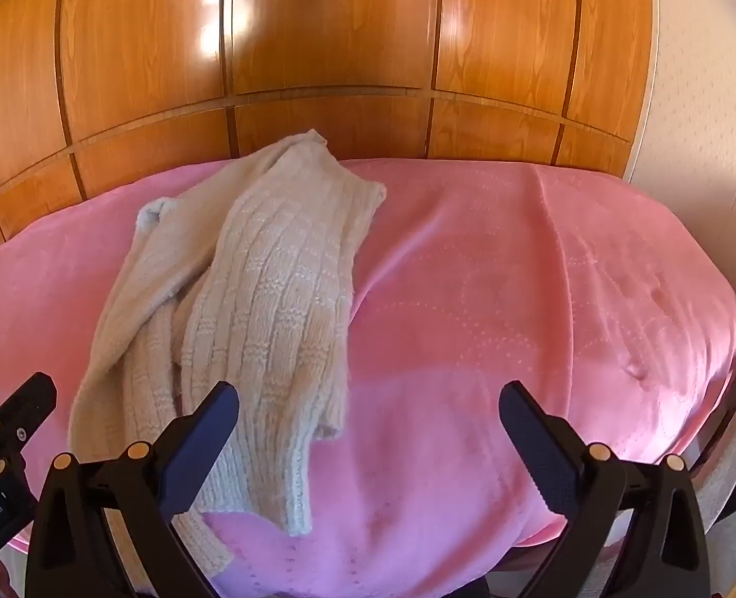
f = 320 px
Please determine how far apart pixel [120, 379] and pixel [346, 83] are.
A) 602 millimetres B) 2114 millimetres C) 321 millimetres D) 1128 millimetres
A
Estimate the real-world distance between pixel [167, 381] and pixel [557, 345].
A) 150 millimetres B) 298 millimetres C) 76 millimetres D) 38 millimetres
B
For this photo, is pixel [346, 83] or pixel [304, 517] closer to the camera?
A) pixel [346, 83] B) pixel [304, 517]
B
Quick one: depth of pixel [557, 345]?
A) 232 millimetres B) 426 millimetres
A
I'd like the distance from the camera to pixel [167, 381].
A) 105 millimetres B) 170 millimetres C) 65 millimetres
B
